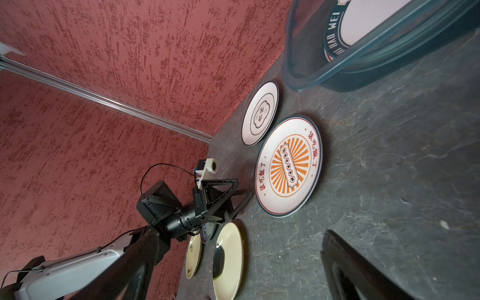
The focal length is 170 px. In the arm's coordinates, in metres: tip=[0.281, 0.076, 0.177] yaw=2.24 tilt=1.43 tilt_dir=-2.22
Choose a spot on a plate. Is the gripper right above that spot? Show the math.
Plate: at (289, 161)
Where the gripper would land: (398, 274)
Offset right in the image ≈ -0.070 m
Offset up in the image ≈ 0.177 m
Image right, in the arm's axes = (cos(yaw), sin(yaw)) = (cos(2.24), sin(2.24)) = (-0.620, 0.784)
Image up, in the arm's axes = (-sin(yaw), cos(yaw)) = (-0.784, -0.620)
Move = offset right × image right + offset up × image up = -0.070 × (-0.620, 0.784) + 0.177 × (-0.784, -0.620) = (-0.095, -0.165) m
Goal = tip + move = (0.281, 0.076) + (-0.095, -0.165) = (0.186, -0.089) m
Distance to move = √((-0.095)² + (-0.165)²) = 0.190 m
Lined up (within 0.02 m)? 0.190 ≥ 0.02, so no
